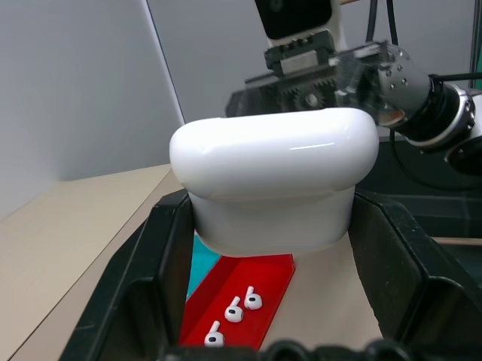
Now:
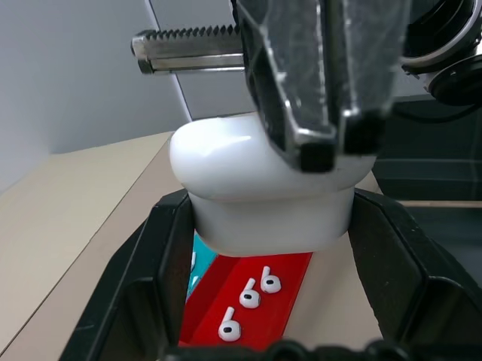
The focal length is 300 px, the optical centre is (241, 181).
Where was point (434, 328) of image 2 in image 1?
on the gripper
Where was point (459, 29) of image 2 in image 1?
moved
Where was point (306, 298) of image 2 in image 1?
[284, 314]
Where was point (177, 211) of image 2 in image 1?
on the gripper
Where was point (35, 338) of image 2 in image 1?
[29, 347]
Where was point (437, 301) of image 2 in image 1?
on the gripper
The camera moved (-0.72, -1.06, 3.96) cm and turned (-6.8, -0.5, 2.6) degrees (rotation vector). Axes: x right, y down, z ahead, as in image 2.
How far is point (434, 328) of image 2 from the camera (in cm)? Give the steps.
Same point in image 1: it moves with the camera, so can't triangulate
Estimated depth ≈ 6.1 cm
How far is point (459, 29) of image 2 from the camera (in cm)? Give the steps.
Same point in image 1: it moved, so can't triangulate
Estimated depth ≈ 21.2 cm
